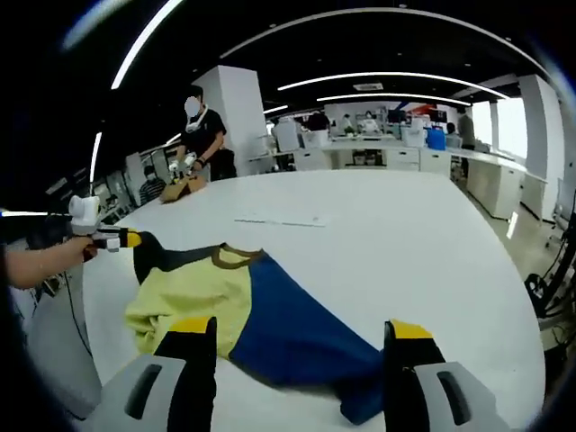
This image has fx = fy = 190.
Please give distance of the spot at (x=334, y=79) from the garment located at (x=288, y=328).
approx. 245.6 in

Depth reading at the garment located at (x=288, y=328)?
approx. 8.8 in

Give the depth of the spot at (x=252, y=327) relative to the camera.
approx. 9.0 in

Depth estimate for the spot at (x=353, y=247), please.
approx. 14.2 in

